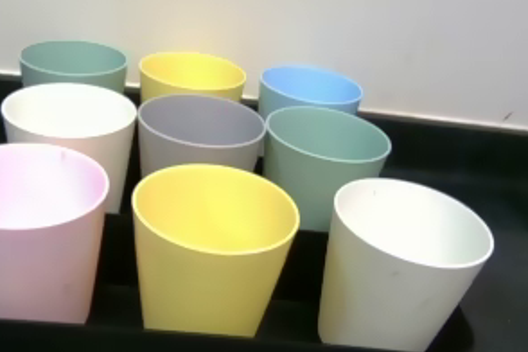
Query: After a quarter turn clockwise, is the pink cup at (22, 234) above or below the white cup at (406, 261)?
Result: above
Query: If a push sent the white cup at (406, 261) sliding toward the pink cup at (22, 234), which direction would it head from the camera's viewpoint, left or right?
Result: left
